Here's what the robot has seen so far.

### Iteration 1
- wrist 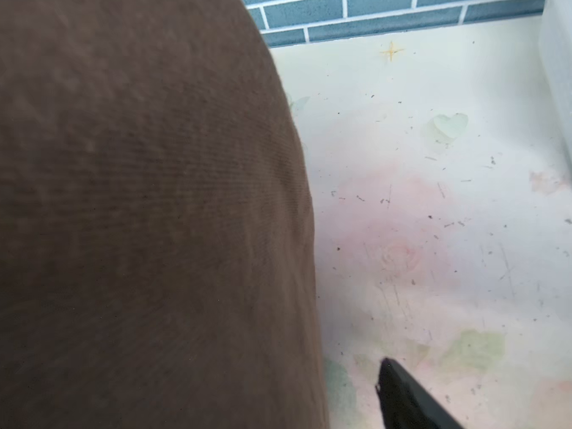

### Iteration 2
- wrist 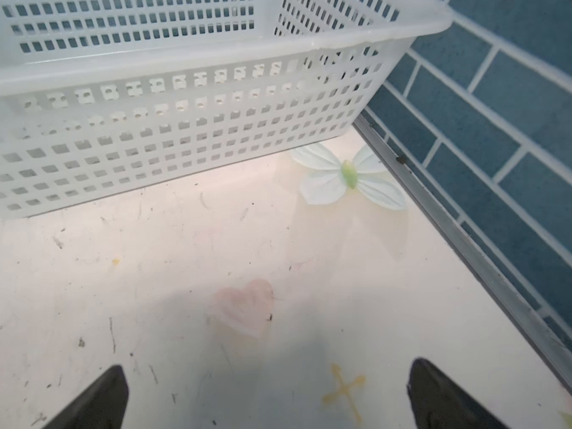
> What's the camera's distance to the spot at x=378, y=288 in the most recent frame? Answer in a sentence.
The camera's distance to the spot at x=378, y=288 in the most recent frame comes out to 193 millimetres.
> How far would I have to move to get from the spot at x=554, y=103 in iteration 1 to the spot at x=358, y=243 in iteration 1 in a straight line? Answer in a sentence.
The direct distance between the spot at x=554, y=103 in iteration 1 and the spot at x=358, y=243 in iteration 1 works out to 237 millimetres.
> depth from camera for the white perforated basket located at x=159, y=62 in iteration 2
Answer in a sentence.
From where the picture was taken, the white perforated basket located at x=159, y=62 in iteration 2 is about 114 millimetres away.
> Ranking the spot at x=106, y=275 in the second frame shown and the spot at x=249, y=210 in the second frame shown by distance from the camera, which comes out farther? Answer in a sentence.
When the spot at x=106, y=275 in the second frame shown and the spot at x=249, y=210 in the second frame shown are compared by camera distance, the farther is the spot at x=249, y=210 in the second frame shown.
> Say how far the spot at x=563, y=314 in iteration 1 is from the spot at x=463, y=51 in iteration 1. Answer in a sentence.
Between the spot at x=563, y=314 in iteration 1 and the spot at x=463, y=51 in iteration 1, the distance is 289 millimetres.
